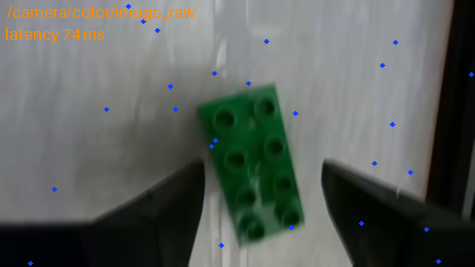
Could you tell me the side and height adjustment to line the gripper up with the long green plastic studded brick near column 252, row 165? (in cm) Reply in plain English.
Needs 0 cm to the left and 1 cm up to point at the long green plastic studded brick near column 252, row 165.
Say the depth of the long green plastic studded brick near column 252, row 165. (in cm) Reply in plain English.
10 cm, roughly.
